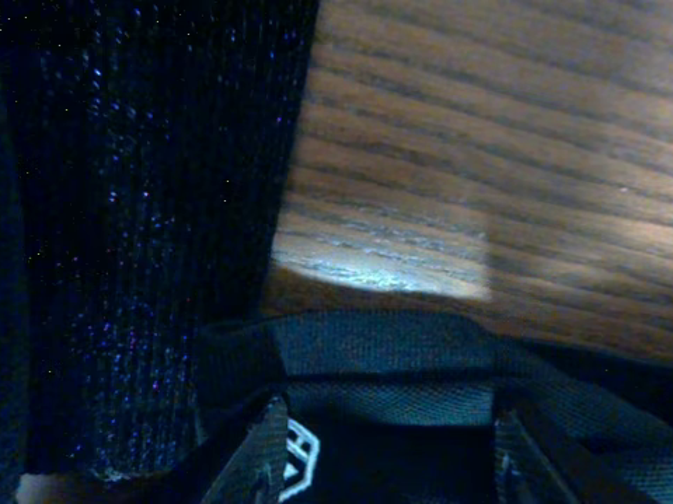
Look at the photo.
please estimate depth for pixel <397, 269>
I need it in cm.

9.5 centimeters

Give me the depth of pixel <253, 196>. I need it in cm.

8.5 centimeters

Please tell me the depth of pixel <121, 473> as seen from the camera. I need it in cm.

9.9 centimeters

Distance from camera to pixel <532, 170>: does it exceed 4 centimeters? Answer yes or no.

Yes

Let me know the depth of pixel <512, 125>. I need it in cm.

8.4 centimeters

